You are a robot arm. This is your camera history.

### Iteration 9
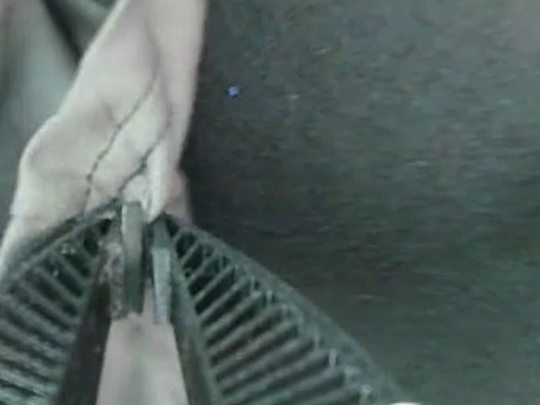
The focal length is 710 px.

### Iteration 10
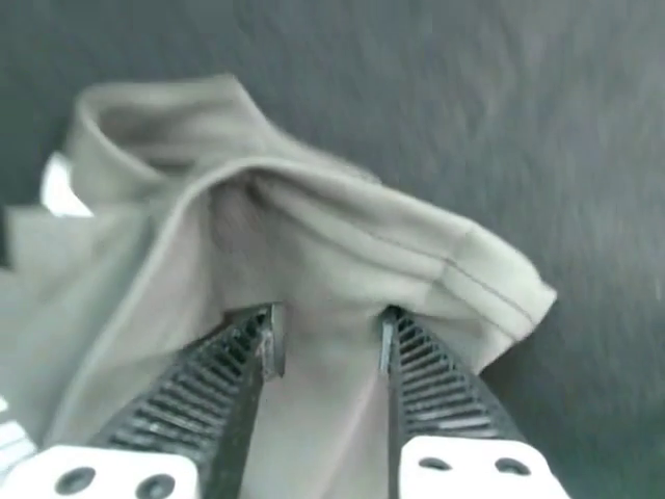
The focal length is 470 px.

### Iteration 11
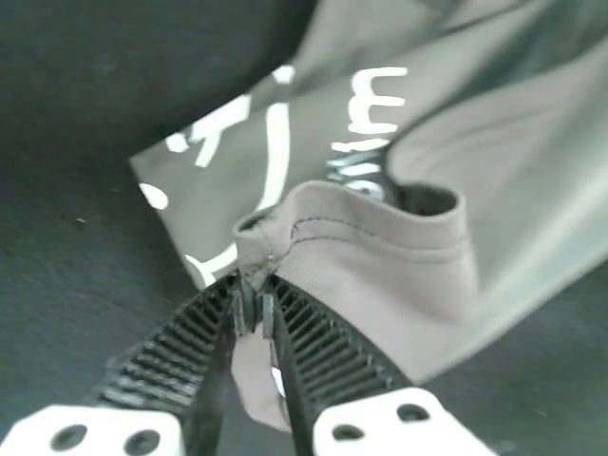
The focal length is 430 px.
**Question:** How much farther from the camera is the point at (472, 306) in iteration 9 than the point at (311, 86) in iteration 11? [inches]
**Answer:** 1.5 inches

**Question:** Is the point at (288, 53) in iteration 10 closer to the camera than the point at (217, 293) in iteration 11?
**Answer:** nope

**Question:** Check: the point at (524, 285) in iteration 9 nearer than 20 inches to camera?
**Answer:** yep

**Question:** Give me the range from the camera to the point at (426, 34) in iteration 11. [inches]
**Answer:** 6.3 inches

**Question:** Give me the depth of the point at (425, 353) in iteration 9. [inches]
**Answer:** 8.0 inches

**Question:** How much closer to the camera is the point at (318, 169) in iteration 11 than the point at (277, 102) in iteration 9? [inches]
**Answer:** 1.0 inches

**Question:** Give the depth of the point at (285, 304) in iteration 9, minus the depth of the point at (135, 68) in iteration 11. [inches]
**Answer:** -3.1 inches

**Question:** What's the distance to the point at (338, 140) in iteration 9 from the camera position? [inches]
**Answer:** 7.4 inches

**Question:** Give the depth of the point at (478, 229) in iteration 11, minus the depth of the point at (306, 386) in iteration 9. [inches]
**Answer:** 2.9 inches

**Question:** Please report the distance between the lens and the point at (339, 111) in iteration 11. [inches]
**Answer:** 6.2 inches

